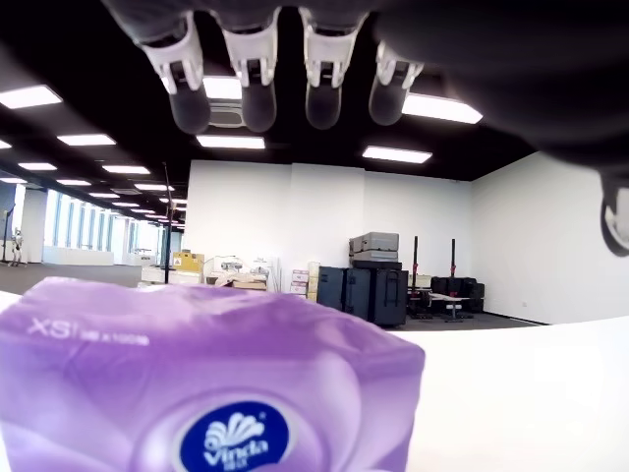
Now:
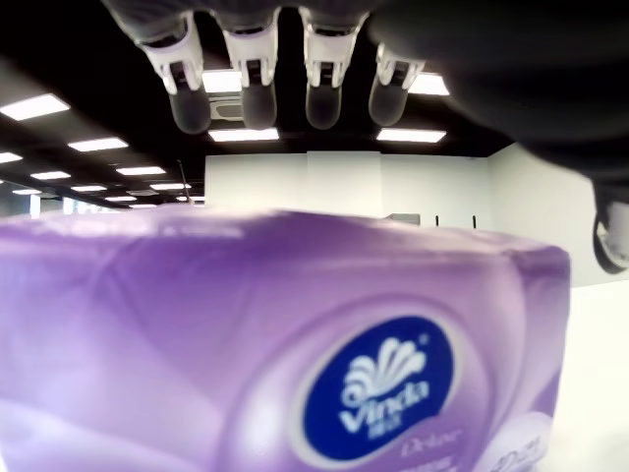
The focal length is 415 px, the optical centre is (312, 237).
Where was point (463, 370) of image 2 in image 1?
[297, 437]
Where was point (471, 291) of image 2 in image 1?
[304, 386]
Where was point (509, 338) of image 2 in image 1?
[342, 418]
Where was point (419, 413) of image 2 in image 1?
[261, 460]
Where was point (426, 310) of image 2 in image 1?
[264, 397]
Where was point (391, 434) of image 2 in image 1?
[240, 469]
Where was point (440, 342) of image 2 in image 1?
[276, 418]
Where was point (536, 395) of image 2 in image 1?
[379, 457]
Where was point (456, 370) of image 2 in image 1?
[291, 436]
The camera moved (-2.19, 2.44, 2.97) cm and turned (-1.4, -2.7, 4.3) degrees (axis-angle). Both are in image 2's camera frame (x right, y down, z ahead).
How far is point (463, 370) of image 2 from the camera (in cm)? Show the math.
In image 1: (297, 437)
Lens distortion: too large to triangulate
Estimated depth: about 6.5 cm
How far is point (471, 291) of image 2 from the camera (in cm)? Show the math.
In image 1: (304, 386)
Lens distortion: too large to triangulate
Estimated depth: about 6.6 cm
